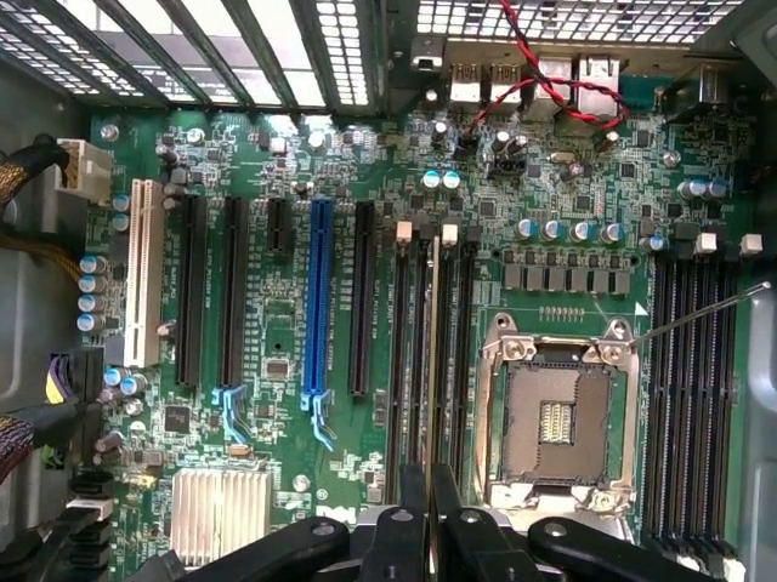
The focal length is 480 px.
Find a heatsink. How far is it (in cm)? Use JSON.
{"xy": [220, 515], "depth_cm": 22.4}
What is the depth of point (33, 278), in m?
0.208
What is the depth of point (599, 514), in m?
0.224
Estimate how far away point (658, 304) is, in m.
0.227
